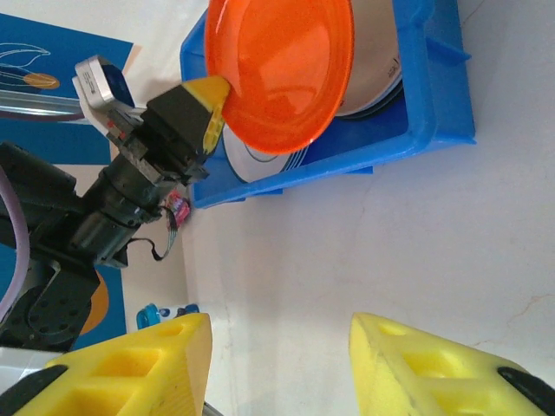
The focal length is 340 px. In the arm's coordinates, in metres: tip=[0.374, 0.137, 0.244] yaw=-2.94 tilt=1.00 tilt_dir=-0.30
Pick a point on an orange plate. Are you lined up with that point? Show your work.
Orange plate: at (282, 65)
Spot straight below the gripper: right of the picture
Offset right in the picture ≈ -0.141 m
Offset up in the picture ≈ 0.136 m
Picture right, in the arm's axes = (cos(yaw), sin(yaw)) = (cos(-2.94), sin(-2.94)) = (-0.980, -0.200)
Picture up, in the arm's axes = (-sin(yaw), cos(yaw)) = (0.200, -0.980)
Move = offset right · picture right + offset up · picture up = -0.141 · (-0.980, -0.200) + 0.136 · (0.200, -0.980) = (0.165, -0.105) m
Target = tip + move = (0.374, 0.137) + (0.165, -0.105) = (0.539, 0.032) m
Length of the move = √(0.165² + (-0.105)²) = 0.196 m
Lined up (within 0.02 m)? 0.196 ≥ 0.02, so no
